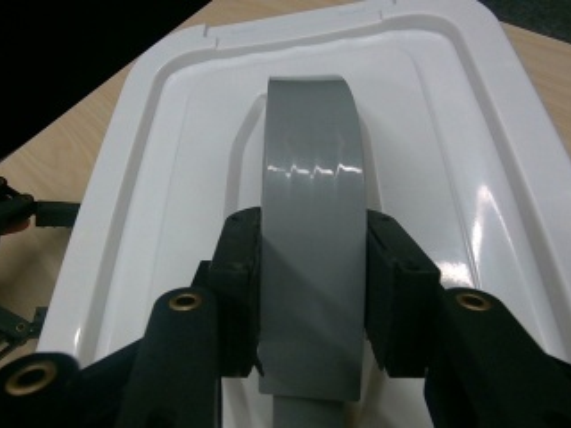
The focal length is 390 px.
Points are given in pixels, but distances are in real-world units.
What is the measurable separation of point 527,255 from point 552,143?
4.2cm

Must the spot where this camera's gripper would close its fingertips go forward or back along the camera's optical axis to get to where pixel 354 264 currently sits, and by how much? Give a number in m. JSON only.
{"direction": "back", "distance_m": 0.030}

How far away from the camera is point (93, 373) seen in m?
0.06

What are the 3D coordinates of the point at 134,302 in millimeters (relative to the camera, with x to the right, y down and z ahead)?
(-45, 26, 115)

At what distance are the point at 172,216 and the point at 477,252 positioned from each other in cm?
9.6

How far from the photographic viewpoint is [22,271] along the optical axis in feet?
0.97

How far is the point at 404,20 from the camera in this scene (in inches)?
6.78

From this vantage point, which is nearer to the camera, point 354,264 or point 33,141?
point 354,264

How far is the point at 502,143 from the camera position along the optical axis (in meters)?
0.12

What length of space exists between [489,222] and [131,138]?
0.14m

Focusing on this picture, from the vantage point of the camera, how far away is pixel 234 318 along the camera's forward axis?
0.07m

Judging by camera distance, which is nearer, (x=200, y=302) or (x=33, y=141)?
(x=200, y=302)

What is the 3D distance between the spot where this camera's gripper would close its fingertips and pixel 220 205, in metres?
0.04

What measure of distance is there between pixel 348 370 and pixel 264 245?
0.104 ft

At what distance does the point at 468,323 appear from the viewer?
62 mm

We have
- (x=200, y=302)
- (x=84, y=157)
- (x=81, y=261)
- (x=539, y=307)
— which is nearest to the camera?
(x=200, y=302)

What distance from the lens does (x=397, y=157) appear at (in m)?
0.13

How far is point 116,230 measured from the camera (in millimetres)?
134

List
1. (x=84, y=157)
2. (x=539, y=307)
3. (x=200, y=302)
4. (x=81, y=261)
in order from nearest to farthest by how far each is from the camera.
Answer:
(x=200, y=302) < (x=539, y=307) < (x=81, y=261) < (x=84, y=157)

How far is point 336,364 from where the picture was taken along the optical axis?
0.08m

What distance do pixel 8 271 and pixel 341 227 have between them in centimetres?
31.9

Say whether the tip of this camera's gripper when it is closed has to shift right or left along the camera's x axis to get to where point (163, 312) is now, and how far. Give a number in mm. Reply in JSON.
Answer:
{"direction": "left", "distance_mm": 26}

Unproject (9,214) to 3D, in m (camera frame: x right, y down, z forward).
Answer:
(-0.189, 0.001, 0.259)

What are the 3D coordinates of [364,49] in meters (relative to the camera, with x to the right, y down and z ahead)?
(0.035, -0.074, 0.174)

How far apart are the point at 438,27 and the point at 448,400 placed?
0.16m

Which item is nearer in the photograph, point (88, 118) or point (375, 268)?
point (375, 268)

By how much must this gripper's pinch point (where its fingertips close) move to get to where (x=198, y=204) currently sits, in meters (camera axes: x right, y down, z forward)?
(-0.036, -0.010, 0.023)
